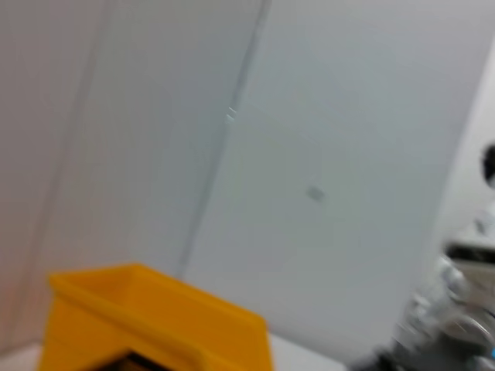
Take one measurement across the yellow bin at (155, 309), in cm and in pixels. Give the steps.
Actual size ≈ 21.4 cm
Edge pixels: (49, 317), (261, 317)
Apparent size = 261 - 49 = 212 px
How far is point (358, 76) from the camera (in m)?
0.83
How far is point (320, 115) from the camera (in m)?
0.85
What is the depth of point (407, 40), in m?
0.82
